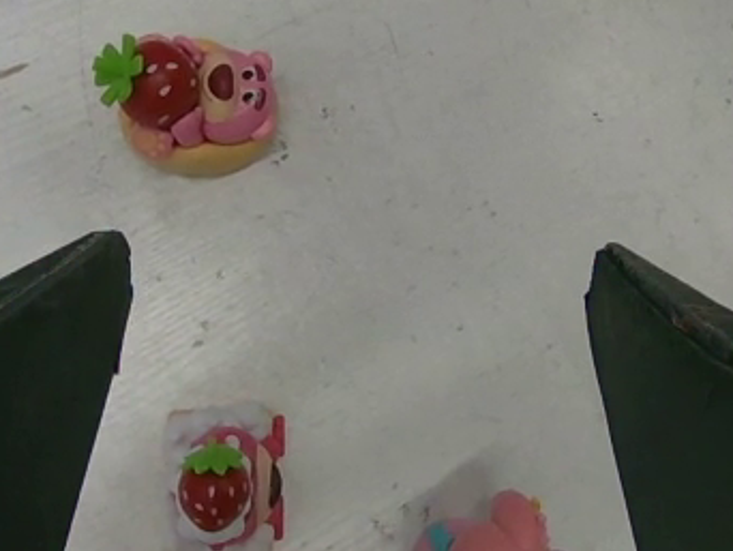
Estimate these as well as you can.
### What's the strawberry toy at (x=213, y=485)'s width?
2.2 cm

